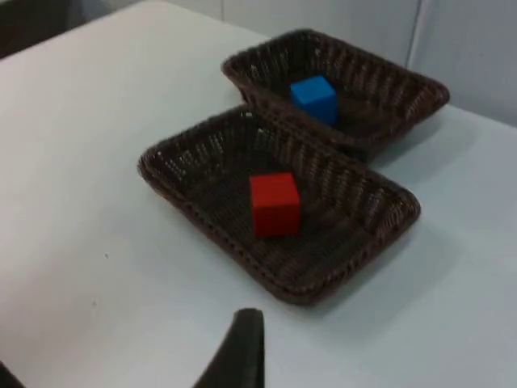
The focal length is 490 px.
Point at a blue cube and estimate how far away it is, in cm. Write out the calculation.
Location: (313, 94)
Edges: (293, 83), (337, 107)
Span in the image = √((337 - 293)² + (107 - 83)²) = 50 px
Real span ≈ 7.0 cm
Distance from the camera = focal length × real span / span in the image = 490 × 7.0 / 50 = 68.6 cm
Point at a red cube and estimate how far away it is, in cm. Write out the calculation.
Location: (275, 200)
Edges: (273, 174), (278, 235)
Span in the image = √((278 - 273)² + (235 - 174)²) = 61 px
Real span ≈ 6.7 cm
Distance from the camera = focal length × real span / span in the image = 490 × 6.7 / 61 = 53.8 cm
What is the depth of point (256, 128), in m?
0.65
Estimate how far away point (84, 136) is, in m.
0.73
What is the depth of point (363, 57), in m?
0.74
